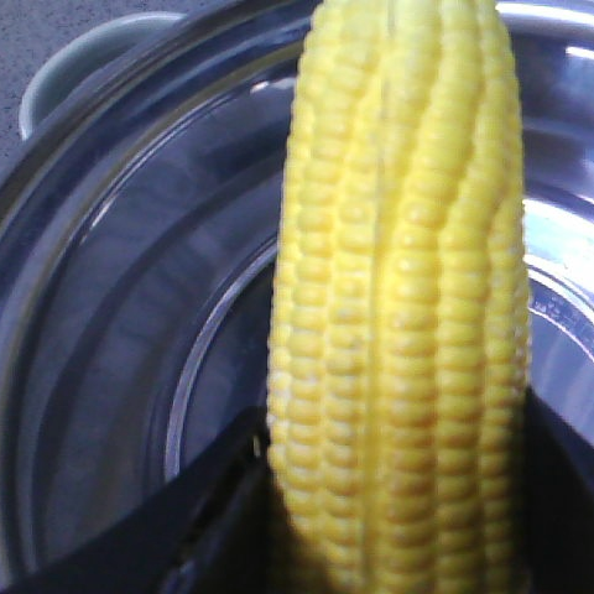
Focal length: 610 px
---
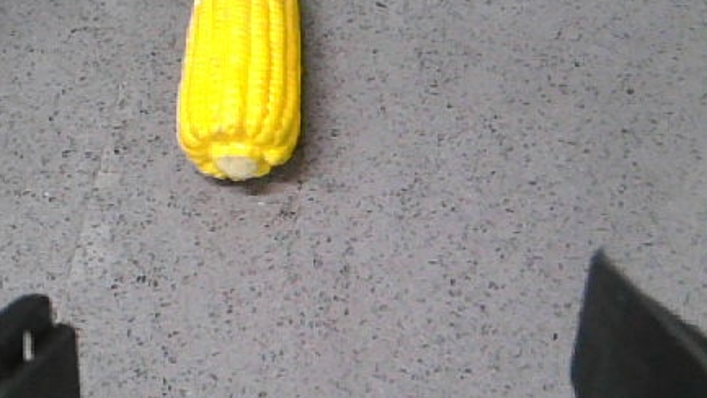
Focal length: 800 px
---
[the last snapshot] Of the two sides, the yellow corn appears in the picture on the left.
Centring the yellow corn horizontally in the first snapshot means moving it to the left.
